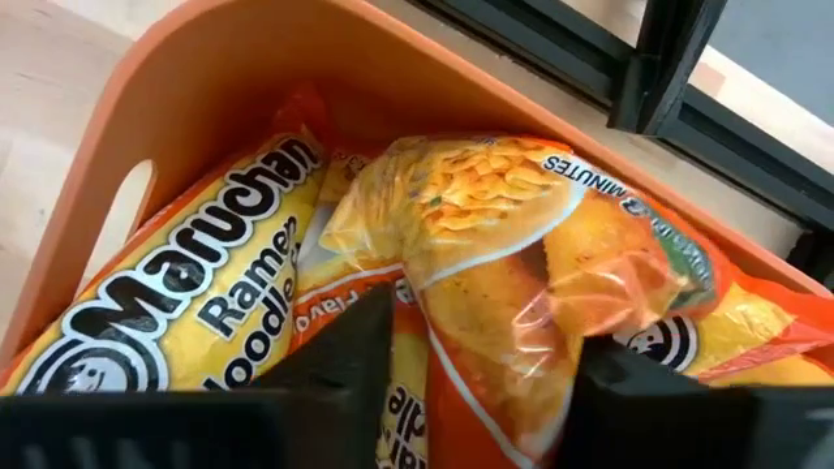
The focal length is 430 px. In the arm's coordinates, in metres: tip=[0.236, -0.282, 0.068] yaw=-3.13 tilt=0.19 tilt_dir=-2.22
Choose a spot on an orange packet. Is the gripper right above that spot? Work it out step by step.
Orange packet: pixel (508, 248)
Where the gripper would land: (454, 305)
Gap right in the image: about 0.002 m
Gap up in the image: about 0.022 m
Image right, in the arm's axes = (cos(yaw), sin(yaw)) = (cos(-3.13), sin(-3.13)) = (-1.000, -0.012)
Image up, in the arm's axes = (-sin(yaw), cos(yaw)) = (0.012, -1.000)
Move = gap right * image right + gap up * image up = 0.002 * (-1.000, -0.012) + 0.022 * (0.012, -1.000) = (-0.002, -0.022) m
New position = tip + move = (0.236, -0.282) + (-0.002, -0.022) = (0.234, -0.304) m
Distance to move = sqrt((-0.002)^2 + (-0.022)^2) = 0.022 m
Lined up (within 0.02 m)? 0.022 >= 0.02, so no
